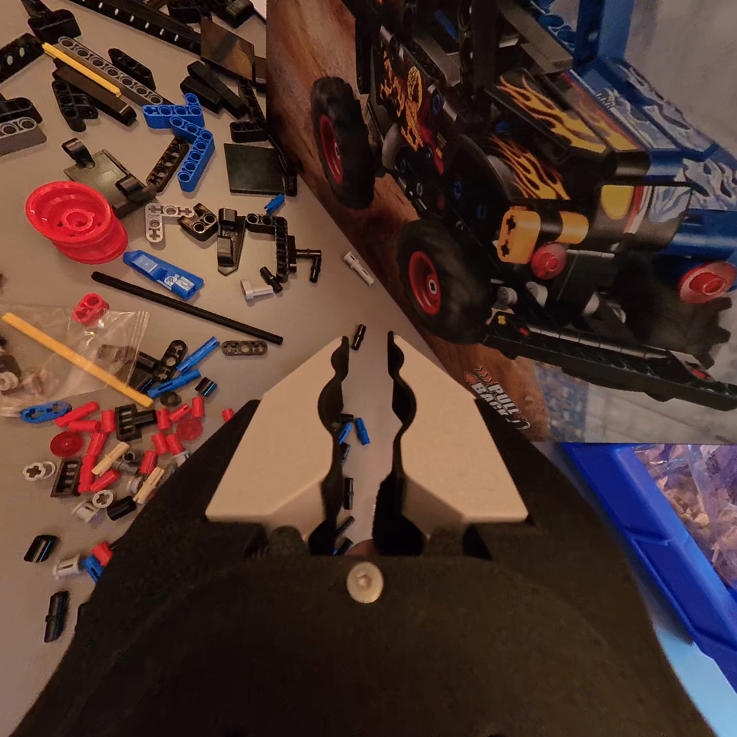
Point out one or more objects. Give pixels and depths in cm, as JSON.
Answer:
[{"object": "black flame-painted truck", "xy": [518, 179], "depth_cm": 10.6}]

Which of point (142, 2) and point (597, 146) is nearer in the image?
point (597, 146)

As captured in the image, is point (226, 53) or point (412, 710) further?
point (226, 53)

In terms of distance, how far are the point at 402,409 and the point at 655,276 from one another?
0.087 m

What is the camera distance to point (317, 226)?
7.90 inches

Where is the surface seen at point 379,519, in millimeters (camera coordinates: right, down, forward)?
(6, 85, 174)

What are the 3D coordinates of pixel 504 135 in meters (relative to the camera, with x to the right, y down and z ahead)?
(0.045, -0.077, 0.102)

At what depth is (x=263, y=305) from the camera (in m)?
0.179

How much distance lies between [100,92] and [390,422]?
9.55 inches

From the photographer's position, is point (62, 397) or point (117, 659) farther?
point (62, 397)

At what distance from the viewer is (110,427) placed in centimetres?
14.1

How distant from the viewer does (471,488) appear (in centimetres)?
6.8

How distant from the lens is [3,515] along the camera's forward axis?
0.417ft

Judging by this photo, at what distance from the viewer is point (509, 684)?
40 millimetres

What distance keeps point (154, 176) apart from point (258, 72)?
0.350 feet

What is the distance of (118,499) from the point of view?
0.459ft

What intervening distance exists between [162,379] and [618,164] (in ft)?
0.633

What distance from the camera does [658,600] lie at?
0.223 meters
